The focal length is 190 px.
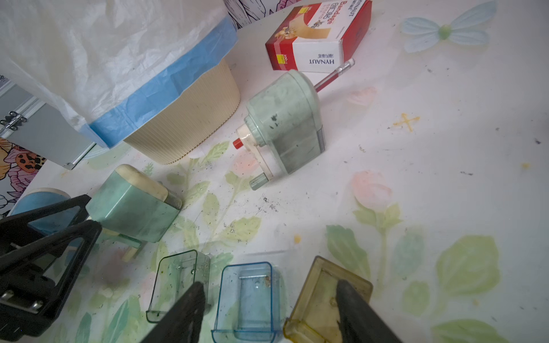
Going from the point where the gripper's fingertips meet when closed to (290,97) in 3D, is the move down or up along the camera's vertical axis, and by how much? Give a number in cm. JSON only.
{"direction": "up", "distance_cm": 11.8}

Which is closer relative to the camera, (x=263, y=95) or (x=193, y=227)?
(x=263, y=95)

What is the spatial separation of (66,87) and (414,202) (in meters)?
0.320

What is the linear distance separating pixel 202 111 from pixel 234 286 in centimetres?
22.9

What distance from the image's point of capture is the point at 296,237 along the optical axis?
0.645ft

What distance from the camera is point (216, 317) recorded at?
0.181 metres

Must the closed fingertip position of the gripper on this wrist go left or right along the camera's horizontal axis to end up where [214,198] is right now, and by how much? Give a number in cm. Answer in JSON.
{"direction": "left", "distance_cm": 7.4}

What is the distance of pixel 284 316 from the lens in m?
0.169

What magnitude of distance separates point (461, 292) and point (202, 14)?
0.312 meters

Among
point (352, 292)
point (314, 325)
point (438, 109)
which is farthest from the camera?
point (438, 109)

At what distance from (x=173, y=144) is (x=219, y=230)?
15.8 cm

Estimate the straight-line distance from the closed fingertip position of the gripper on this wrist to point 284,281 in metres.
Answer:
0.096

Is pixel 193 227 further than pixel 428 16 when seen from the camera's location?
No

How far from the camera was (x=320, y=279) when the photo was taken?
0.172 meters

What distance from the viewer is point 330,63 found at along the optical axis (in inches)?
11.07

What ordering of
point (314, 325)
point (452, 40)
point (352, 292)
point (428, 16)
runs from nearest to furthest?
point (352, 292), point (314, 325), point (452, 40), point (428, 16)

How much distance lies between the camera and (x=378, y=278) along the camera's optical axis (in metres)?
0.158

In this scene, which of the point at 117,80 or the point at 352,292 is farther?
the point at 117,80

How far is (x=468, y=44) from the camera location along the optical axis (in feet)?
0.764

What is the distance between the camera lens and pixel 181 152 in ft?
1.036

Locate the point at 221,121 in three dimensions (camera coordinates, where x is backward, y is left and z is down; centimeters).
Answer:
(-32.2, 8.0, -9.0)

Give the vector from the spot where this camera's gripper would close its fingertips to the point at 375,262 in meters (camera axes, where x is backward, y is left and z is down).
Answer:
(-0.069, -0.090, 0.016)

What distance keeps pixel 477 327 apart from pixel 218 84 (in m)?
0.347

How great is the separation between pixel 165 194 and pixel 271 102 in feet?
0.558

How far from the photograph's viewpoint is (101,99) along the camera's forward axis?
0.591 feet

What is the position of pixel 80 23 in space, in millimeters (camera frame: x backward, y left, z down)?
(-154, 151, -117)

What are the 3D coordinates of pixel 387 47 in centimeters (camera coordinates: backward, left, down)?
(-27.7, -17.1, -17.8)
